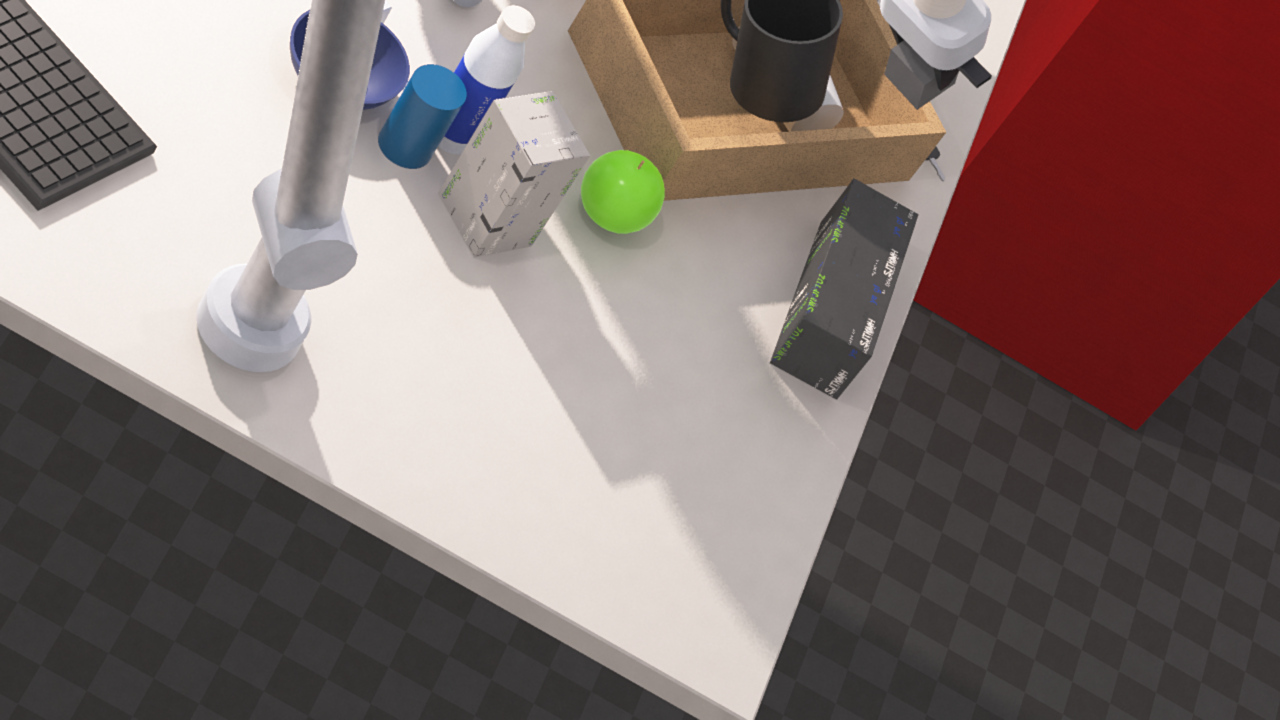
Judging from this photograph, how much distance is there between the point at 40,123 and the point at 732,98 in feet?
2.30

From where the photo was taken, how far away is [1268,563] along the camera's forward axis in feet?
14.30

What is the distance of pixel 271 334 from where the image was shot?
257.9 centimetres

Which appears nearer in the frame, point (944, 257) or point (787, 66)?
point (787, 66)

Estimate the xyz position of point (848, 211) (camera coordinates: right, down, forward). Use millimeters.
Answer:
(189, -134, 2897)

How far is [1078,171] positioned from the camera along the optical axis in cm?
412.2

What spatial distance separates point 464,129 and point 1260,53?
1.44m

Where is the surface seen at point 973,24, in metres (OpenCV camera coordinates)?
(0.259, -0.260, 2.483)

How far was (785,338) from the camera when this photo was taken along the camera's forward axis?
282.9 cm

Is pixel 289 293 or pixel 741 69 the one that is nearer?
pixel 289 293

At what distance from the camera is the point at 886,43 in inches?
120.04

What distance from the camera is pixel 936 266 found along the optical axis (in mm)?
4306

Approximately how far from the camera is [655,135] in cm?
287.8

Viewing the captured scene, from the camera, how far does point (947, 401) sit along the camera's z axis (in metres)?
4.28

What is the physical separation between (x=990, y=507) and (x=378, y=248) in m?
1.65

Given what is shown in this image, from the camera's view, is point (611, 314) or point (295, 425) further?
point (611, 314)

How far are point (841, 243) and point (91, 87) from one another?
2.226 feet
